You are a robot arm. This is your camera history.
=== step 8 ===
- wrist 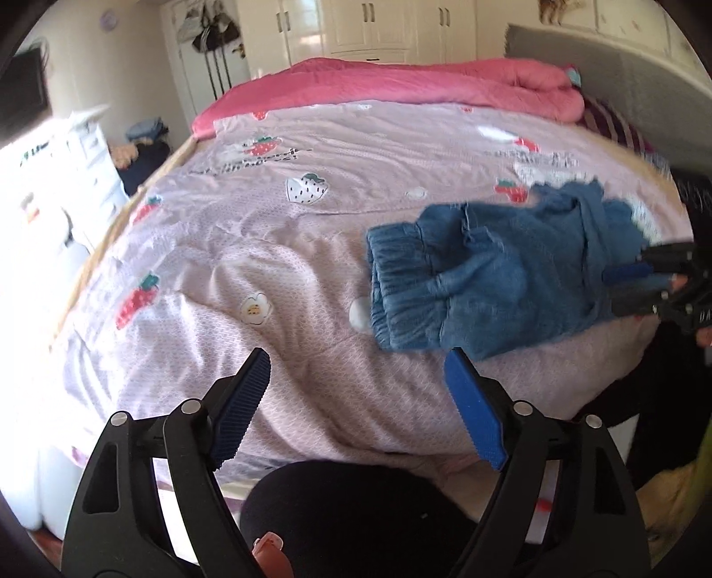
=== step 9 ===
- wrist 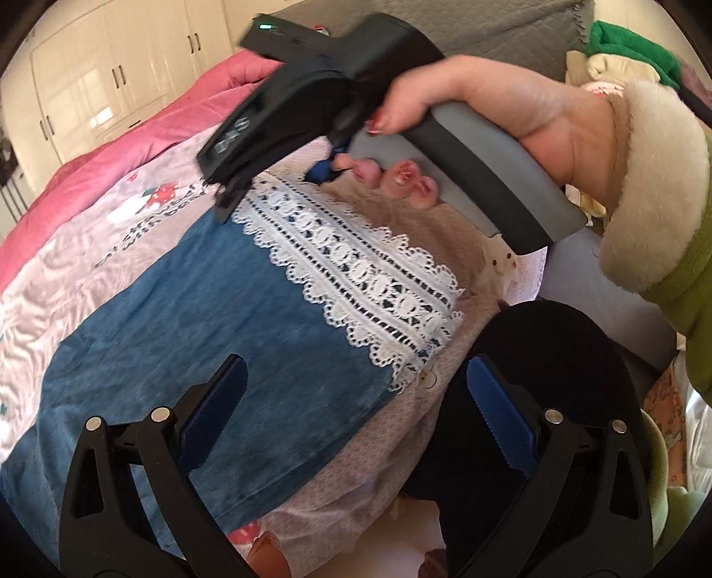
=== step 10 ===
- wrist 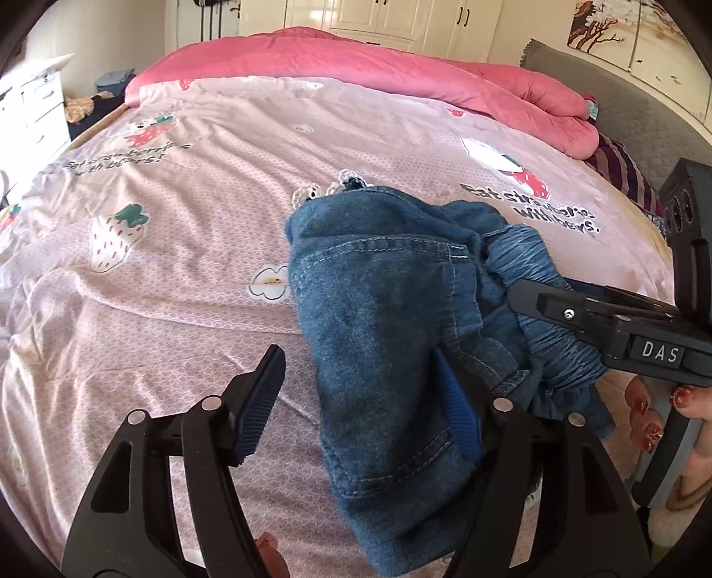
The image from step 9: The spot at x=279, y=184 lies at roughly 21.0 centimeters from the camera.
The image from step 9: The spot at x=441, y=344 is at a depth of 15.4 centimeters.
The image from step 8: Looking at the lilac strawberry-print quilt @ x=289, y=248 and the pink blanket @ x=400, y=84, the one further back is the pink blanket.
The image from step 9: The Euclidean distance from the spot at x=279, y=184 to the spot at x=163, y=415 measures 19.3 centimeters.
